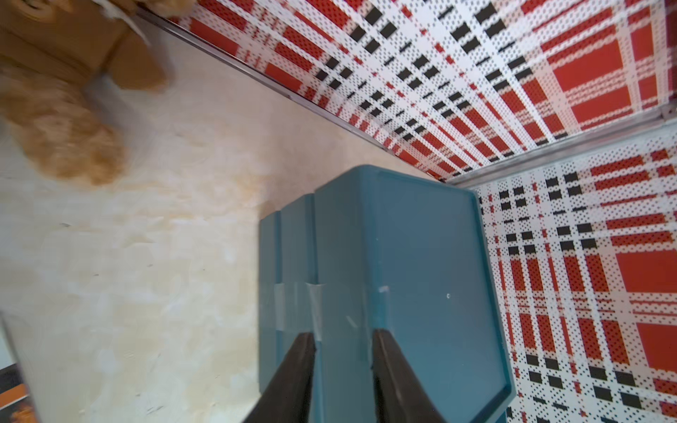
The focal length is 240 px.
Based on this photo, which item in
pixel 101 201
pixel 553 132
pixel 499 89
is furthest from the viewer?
pixel 553 132

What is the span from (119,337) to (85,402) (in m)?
0.050

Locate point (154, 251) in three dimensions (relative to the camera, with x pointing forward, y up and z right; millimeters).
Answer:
(264, -45, -207)

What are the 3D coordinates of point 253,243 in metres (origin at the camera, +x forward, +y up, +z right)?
(0.331, -0.046, -0.120)

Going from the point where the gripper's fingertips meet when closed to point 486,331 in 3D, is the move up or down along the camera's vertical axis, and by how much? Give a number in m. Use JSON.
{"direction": "down", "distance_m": 0.061}

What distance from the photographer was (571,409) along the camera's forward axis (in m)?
0.461

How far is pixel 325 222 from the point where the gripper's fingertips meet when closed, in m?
0.114

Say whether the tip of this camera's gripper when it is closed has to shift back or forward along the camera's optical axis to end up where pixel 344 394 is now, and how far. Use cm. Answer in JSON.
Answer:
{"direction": "forward", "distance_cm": 7.0}

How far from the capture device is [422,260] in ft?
0.617

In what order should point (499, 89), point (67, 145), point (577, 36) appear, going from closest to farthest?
1. point (67, 145)
2. point (577, 36)
3. point (499, 89)

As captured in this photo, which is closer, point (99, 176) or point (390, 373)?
point (390, 373)

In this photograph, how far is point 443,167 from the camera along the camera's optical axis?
0.671 m

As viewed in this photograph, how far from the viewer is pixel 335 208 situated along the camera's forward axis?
193 millimetres

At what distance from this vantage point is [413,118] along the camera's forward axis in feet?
1.692

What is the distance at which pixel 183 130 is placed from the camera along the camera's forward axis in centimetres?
30.9

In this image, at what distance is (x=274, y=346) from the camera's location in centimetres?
26.6

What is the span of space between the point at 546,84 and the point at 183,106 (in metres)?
0.577

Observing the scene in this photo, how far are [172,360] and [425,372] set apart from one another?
26.0cm

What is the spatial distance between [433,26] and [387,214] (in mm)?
313

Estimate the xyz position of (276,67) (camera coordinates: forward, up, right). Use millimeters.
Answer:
(420, 235, -111)

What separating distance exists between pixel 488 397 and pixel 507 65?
43.6cm

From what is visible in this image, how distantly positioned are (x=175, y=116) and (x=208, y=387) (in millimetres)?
311

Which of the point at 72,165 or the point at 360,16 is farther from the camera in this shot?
the point at 360,16

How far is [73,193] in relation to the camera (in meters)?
0.235

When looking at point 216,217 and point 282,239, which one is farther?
point 216,217

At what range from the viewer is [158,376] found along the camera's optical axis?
0.246m

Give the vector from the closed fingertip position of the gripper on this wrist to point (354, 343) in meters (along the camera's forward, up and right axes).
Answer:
(0.064, -0.034, 0.010)
